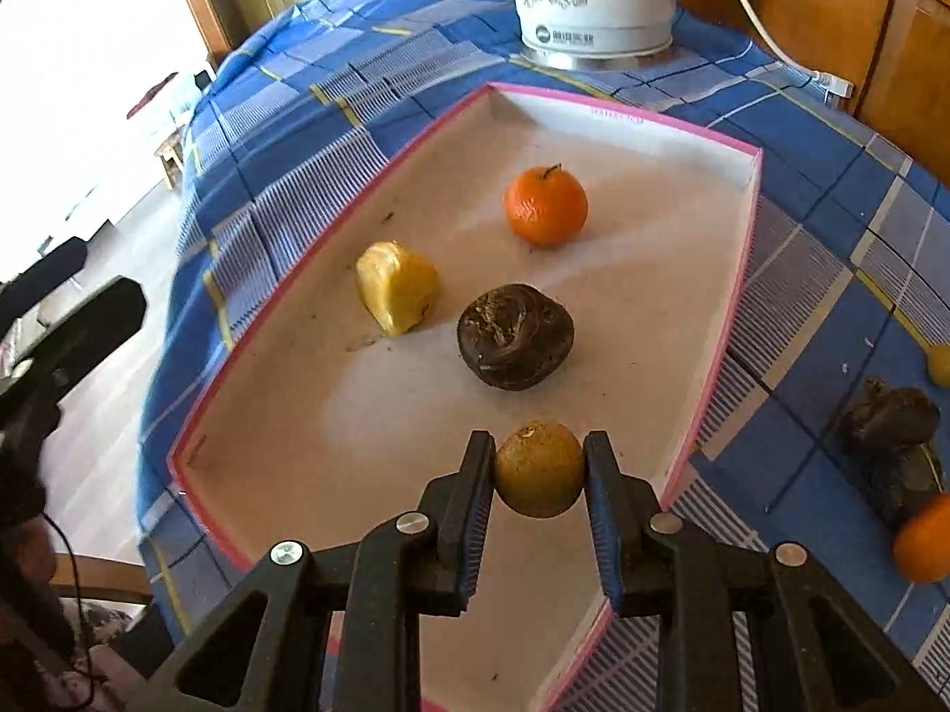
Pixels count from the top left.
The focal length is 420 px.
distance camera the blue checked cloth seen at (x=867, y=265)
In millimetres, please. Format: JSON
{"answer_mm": 198}

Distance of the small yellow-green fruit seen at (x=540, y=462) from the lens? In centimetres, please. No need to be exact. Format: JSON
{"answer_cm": 11}

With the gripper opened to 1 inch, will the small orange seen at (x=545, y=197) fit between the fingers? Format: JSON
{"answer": false}

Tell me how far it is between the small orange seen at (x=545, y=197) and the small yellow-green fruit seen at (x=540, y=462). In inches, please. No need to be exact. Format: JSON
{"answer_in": 5}

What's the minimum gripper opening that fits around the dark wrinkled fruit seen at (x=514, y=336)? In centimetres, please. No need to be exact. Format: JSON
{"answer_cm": 4}

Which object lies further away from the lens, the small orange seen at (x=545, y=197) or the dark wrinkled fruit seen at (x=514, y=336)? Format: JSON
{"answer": "small orange"}

